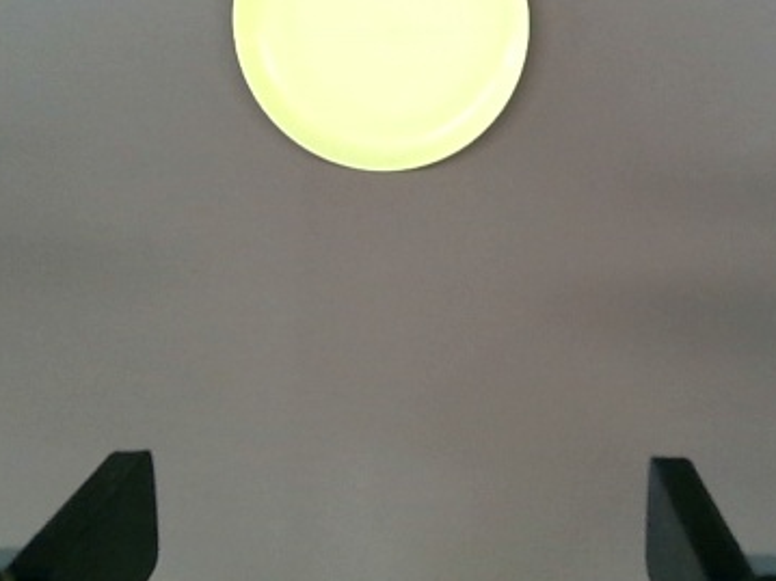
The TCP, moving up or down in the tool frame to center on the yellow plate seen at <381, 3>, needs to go 12.5 centimetres up.
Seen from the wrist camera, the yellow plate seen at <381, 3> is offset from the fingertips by 4.0 centimetres left.
